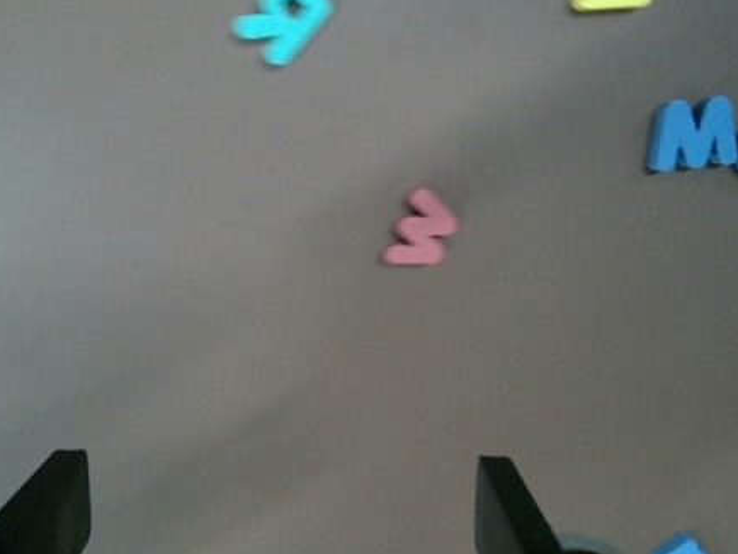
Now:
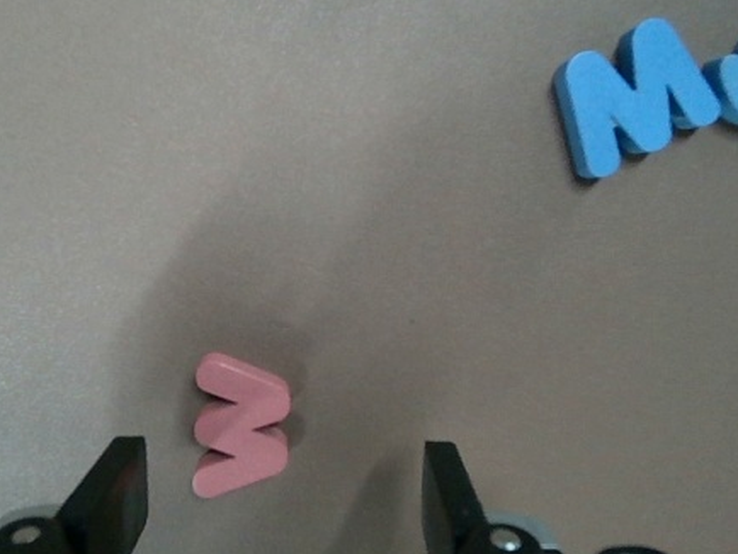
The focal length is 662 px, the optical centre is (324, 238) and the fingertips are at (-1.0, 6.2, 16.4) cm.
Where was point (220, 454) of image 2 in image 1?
[405, 242]
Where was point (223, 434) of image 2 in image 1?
[412, 232]
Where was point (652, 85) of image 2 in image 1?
[707, 132]
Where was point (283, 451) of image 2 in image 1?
[441, 253]
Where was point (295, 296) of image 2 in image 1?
[477, 174]
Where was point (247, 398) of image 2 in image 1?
[433, 217]
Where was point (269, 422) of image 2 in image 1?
[440, 234]
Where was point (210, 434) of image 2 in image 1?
[404, 230]
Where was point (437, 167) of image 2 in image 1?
[576, 132]
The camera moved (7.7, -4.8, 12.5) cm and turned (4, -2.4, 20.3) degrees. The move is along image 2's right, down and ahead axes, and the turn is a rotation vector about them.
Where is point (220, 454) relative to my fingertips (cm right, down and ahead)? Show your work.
Same point in image 1: (405, 242)
Lens distortion: small
Without the rotation = (405, 242) rotated by (-4, 2.4, -20.3) degrees = (437, 254)
Parallax in x = 437 - 220 = 217 px
Pixels from centre = 437 - 324 = 113 px
Depth = (focal length · move right - pixels from centre · move ahead) / parallax = (662 · 7.7 - 113 · 12.5) / 217 = (5097.4 - 1412.5) / 217 = 3684.9 / 217 = 17.0 cm
Right of the camera = (x - centre x) · depth / focal length = (220 - 324) · 17.0 / 662 = -2.7 cm
Down from the camera = (y - centre y) · depth / focal length = (454 - 238) · 17.0 / 662 = 5.5 cm
Offset = (right, down, depth) - fingertips = (-2.7, 5.5, 17.0) - (-1.0, 6.2, 16.4) = (-1.7, -0.7, 0.6) cm
Between the fingers? maybe
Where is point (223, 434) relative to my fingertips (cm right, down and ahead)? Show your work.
Same point in image 1: (412, 232)
Lens distortion: small
Without the rotation = (412, 232) rotated by (-4, 2.4, -20.3) degrees = (440, 242)
Parallax in x = 440 - 223 = 217 px
Pixels from centre = 440 - 324 = 116 px
Depth = (focal length · move right - pixels from centre · move ahead) / parallax = (662 · 7.7 - 116 · 12.5) / 217 = (5097.4 - 1450) / 217 = 3647.4 / 217 = 16.8 cm
Right of the camera = (x - centre x) · depth / focal length = (223 - 324) · 16.8 / 662 = -2.6 cm
Down from the camera = (y - centre y) · depth / focal length = (434 - 238) · 16.8 / 662 = 5.0 cm
Offset = (right, down, depth) - fingertips = (-2.6, 5.0, 16.8) - (-1.0, 6.2, 16.4) = (-1.6, -1.2, 0.4) cm
Between the fingers? maybe
